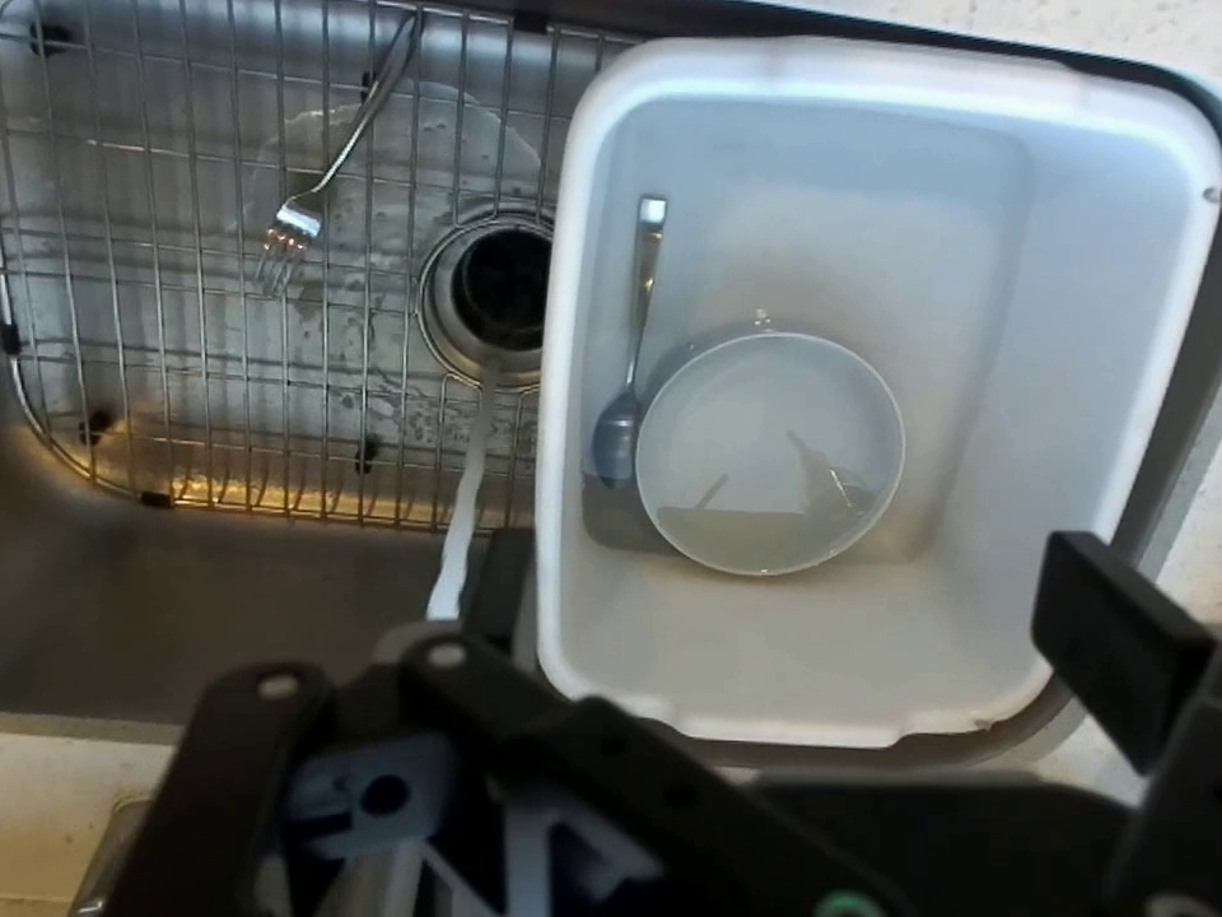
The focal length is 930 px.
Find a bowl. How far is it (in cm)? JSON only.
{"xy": [768, 451], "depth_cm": 62.9}
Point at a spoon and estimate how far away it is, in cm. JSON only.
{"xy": [635, 345], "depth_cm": 62.1}
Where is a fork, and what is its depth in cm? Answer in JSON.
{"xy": [335, 167], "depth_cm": 58.5}
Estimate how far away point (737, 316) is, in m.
0.622
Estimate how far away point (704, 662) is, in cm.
57.1
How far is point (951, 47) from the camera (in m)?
0.401
